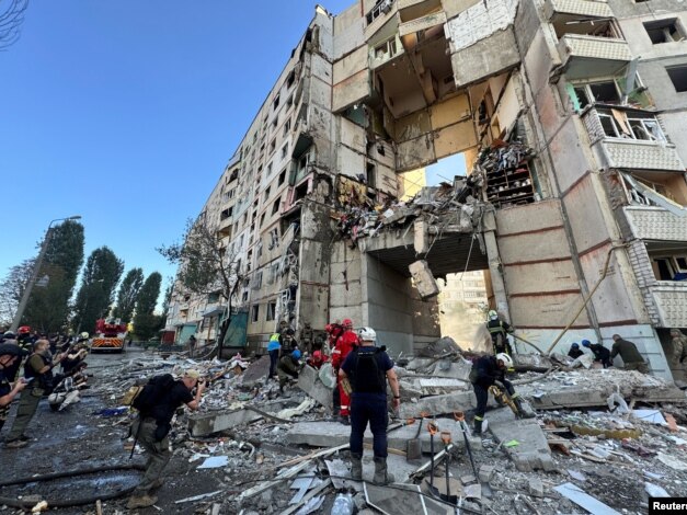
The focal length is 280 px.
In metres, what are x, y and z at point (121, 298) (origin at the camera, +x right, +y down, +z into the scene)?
(-33.94, 6.22, 41.94)

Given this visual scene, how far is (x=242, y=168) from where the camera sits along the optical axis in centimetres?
3099

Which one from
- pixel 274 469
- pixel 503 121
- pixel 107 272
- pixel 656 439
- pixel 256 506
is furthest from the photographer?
pixel 107 272

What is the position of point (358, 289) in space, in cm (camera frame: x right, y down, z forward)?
(75, 161, 1402)

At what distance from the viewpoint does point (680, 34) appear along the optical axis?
1234cm

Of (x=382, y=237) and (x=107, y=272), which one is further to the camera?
(x=107, y=272)

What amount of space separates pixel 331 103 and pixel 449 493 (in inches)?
860

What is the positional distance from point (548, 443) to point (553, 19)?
16.2 m

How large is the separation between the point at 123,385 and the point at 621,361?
16.3 m

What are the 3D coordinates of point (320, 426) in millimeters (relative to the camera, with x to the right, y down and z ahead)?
(-408, 2955, 4879)

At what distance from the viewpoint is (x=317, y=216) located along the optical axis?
15.6 meters

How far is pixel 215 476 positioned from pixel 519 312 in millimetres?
11226

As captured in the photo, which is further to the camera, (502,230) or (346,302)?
(346,302)

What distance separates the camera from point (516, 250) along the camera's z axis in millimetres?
11469

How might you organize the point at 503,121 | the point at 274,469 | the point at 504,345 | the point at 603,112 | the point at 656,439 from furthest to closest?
the point at 503,121, the point at 603,112, the point at 504,345, the point at 656,439, the point at 274,469

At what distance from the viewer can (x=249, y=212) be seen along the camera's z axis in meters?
25.4

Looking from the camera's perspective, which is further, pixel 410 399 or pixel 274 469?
pixel 410 399

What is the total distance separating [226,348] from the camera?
16.5 metres

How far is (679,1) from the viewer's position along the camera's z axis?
42.0ft

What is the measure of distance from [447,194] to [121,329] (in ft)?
83.3

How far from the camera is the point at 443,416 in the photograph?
5490mm

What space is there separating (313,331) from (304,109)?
14.5 m

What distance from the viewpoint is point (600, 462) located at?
4009mm
